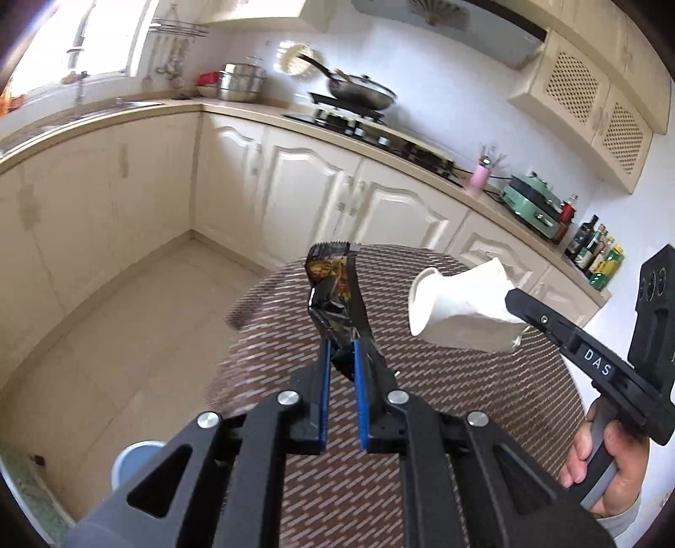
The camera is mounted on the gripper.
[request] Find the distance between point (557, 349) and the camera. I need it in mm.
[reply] 381 mm
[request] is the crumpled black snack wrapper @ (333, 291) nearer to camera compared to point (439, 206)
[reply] yes
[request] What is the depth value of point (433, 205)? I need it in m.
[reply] 0.830 m
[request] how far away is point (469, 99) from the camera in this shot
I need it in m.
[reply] 0.972 m
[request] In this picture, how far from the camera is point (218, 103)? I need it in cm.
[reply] 92.9 cm
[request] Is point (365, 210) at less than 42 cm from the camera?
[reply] no
